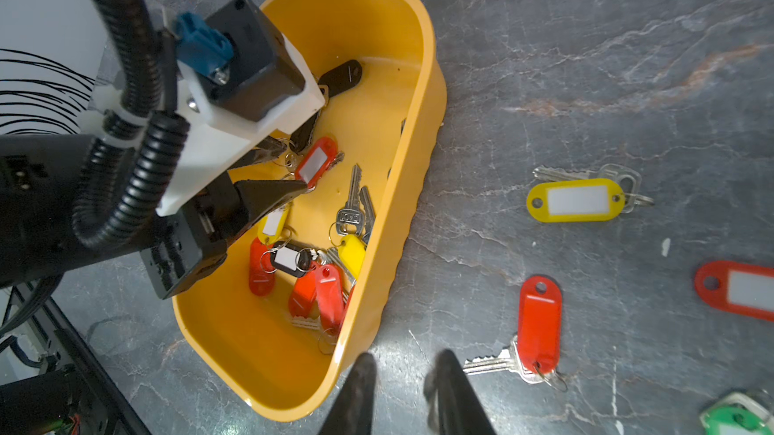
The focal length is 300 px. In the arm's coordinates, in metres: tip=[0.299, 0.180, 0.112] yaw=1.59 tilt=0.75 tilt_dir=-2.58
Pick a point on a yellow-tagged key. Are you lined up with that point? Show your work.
Yellow-tagged key: pixel (583, 200)
Spot straight below the gripper: (478, 300)
Offset right in the picture ≈ 0.061 m
Offset up in the picture ≈ 0.056 m
Picture right, in the arm's axes = (cos(yaw), sin(yaw)) = (cos(1.59), sin(1.59)) = (-0.019, 1.000)
Picture up, in the arm's axes = (-sin(yaw), cos(yaw)) = (-1.000, -0.019)
Move = offset right × picture right + offset up × picture up = 0.061 × (-0.019, 1.000) + 0.056 × (-1.000, -0.019) = (-0.057, 0.060) m
Target = tip + move = (0.299, 0.180) + (-0.057, 0.060) = (0.242, 0.240) m
Distance to move = √((-0.057)² + 0.060²) = 0.083 m
Lined up (within 0.02 m)? 0.083 ≥ 0.02, so no
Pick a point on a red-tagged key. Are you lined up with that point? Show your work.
Red-tagged key: pixel (539, 327)
Spot straight below the gripper: (478, 300)
Offset right in the picture ≈ 0.034 m
Offset up in the picture ≈ -0.011 m
Picture right, in the arm's axes = (cos(yaw), sin(yaw)) = (cos(1.59), sin(1.59)) = (-0.019, 1.000)
Picture up, in the arm's axes = (-sin(yaw), cos(yaw)) = (-1.000, -0.019)
Move = offset right × picture right + offset up × picture up = 0.034 × (-0.019, 1.000) + (-0.011) × (-1.000, -0.019) = (0.010, 0.034) m
Target = tip + move = (0.299, 0.180) + (0.010, 0.034) = (0.309, 0.214) m
Distance to move = √(0.010² + 0.034²) = 0.035 m
Lined up (within 0.02 m)? 0.035 ≥ 0.02, so no
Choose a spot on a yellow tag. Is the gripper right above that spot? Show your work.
Yellow tag: pixel (265, 232)
Spot straight below the gripper: (478, 300)
Offset right in the picture ≈ -0.178 m
Offset up in the picture ≈ 0.040 m
Picture right, in the arm's axes = (cos(yaw), sin(yaw)) = (cos(1.59), sin(1.59)) = (-0.019, 1.000)
Picture up, in the arm's axes = (-sin(yaw), cos(yaw)) = (-1.000, -0.019)
Move = offset right × picture right + offset up × picture up = -0.178 × (-0.019, 1.000) + 0.040 × (-1.000, -0.019) = (-0.037, -0.179) m
Target = tip + move = (0.299, 0.180) + (-0.037, -0.179) = (0.262, 0.001) m
Distance to move = √((-0.037)² + (-0.179)²) = 0.183 m
Lined up (within 0.02 m)? 0.183 ≥ 0.02, so no
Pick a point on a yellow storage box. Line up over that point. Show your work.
Yellow storage box: pixel (342, 20)
Spot straight below the gripper: (478, 300)
Offset right in the picture ≈ -0.084 m
Offset up in the picture ≈ 0.180 m
Picture right, in the arm's axes = (cos(yaw), sin(yaw)) = (cos(1.59), sin(1.59)) = (-0.019, 1.000)
Picture up, in the arm's axes = (-sin(yaw), cos(yaw)) = (-1.000, -0.019)
Move = offset right × picture right + offset up × picture up = -0.084 × (-0.019, 1.000) + 0.180 × (-1.000, -0.019) = (-0.178, -0.087) m
Target = tip + move = (0.299, 0.180) + (-0.178, -0.087) = (0.121, 0.093) m
Distance to move = √((-0.178)² + (-0.087)²) = 0.198 m
Already lined up (within 0.02 m)? 0.198 ≥ 0.02, so no
